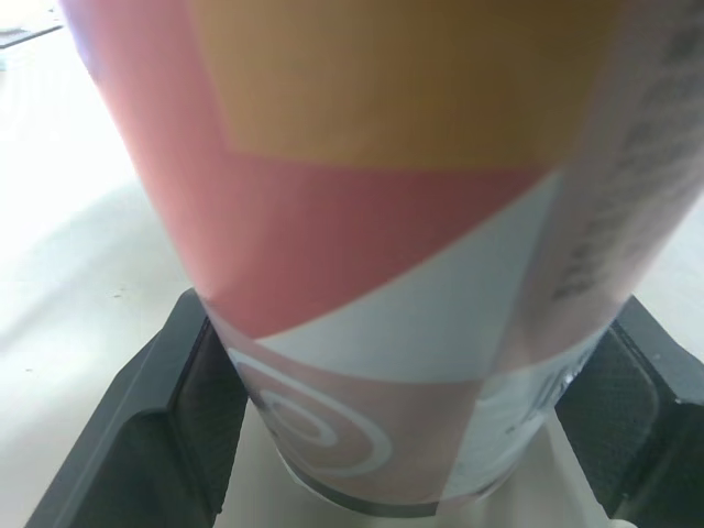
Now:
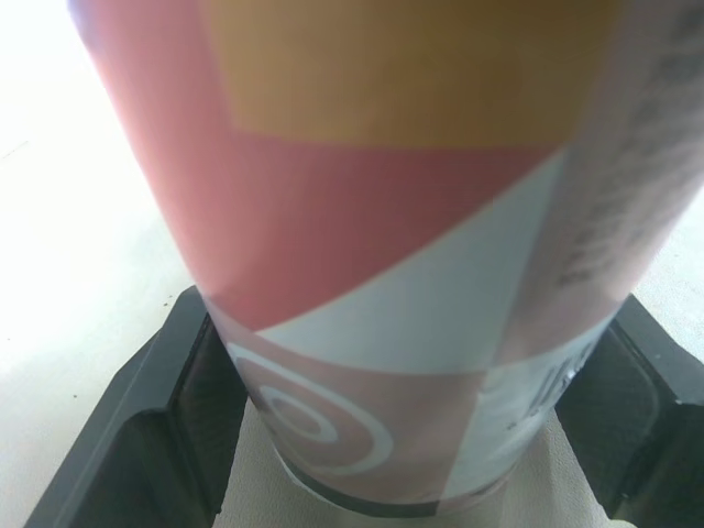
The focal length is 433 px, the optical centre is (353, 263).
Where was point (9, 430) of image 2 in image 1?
[12, 437]
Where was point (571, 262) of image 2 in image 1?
moved
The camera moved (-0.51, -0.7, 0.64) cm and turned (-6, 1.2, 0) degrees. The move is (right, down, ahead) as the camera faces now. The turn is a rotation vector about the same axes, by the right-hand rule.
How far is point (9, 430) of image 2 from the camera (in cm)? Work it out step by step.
In image 1: (12, 437)
Lens distortion: too large to triangulate
Estimated depth ≈ 9.3 cm
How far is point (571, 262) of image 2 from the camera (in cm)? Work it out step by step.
In image 1: it moved, so can't triangulate
Estimated depth ≈ 5.0 cm
